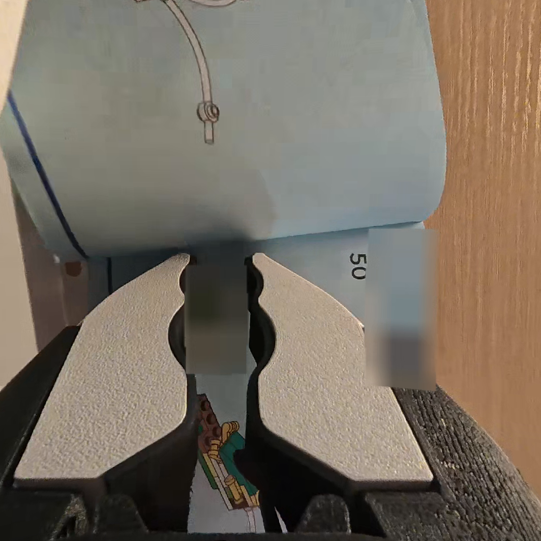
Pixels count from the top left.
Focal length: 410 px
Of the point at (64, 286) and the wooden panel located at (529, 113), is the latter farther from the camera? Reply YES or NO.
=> YES
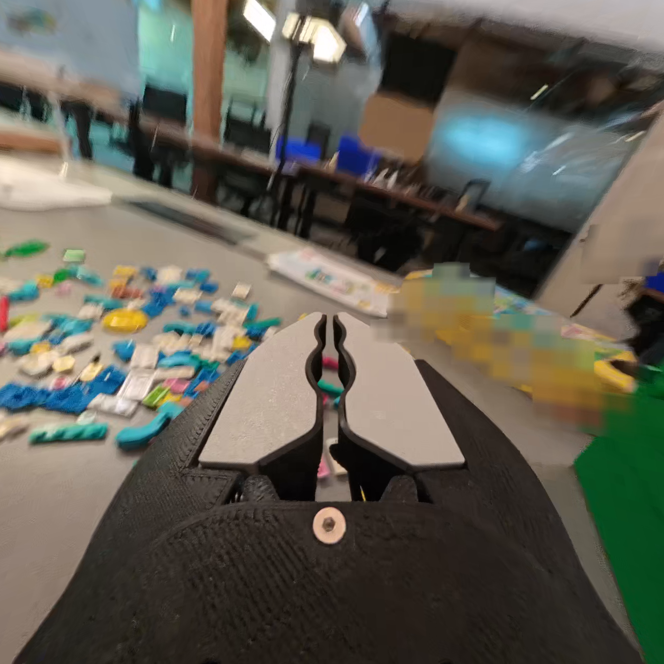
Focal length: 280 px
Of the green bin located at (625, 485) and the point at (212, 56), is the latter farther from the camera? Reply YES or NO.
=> YES
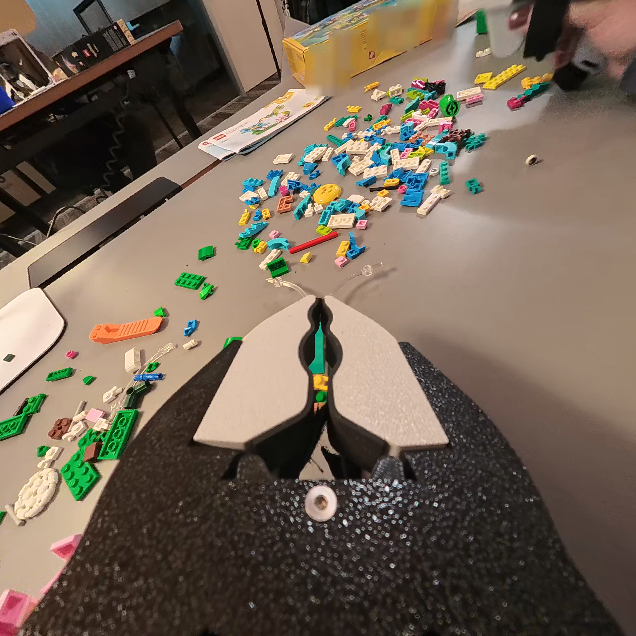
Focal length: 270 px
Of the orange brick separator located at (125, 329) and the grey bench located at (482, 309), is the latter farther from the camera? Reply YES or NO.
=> NO
